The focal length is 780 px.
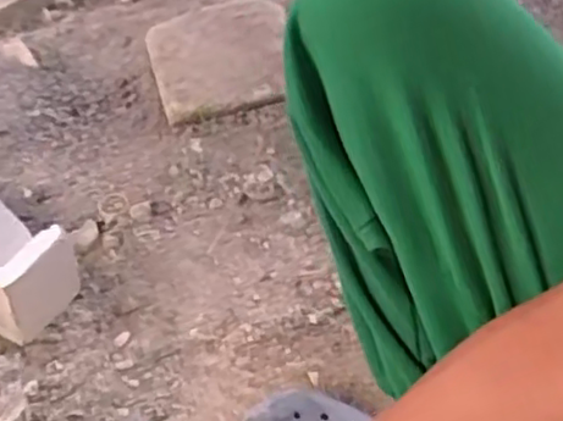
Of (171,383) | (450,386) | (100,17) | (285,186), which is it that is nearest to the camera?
(450,386)

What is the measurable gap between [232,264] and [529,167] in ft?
1.668

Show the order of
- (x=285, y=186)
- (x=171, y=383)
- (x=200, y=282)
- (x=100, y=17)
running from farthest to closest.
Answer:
(x=100, y=17), (x=285, y=186), (x=200, y=282), (x=171, y=383)

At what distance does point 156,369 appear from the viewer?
0.797m

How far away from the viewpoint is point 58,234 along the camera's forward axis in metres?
0.804

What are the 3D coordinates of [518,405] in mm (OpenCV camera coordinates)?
(115, 95, 386)

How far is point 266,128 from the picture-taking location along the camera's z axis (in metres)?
1.004

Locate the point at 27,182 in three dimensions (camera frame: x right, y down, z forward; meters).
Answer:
(-0.321, -0.036, 0.970)

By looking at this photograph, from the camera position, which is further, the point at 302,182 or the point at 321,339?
the point at 302,182

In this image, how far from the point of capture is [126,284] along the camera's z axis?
34.05 inches

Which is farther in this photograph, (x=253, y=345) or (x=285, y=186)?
(x=285, y=186)

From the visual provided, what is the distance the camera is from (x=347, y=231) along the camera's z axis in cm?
47.5

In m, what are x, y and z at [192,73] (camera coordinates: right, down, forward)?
(-0.118, -0.181, 1.037)

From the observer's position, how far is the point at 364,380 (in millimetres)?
768

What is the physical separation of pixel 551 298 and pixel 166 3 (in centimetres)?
99.8

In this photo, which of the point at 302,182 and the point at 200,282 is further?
the point at 302,182

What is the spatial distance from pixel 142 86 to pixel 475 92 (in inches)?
29.04

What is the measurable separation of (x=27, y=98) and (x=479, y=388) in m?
0.875

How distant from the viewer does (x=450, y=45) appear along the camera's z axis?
43.4 cm

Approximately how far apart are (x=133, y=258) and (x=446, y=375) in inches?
21.13

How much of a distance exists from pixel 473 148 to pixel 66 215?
0.624 metres

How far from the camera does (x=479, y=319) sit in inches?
16.79

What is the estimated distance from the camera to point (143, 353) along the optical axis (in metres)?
0.808
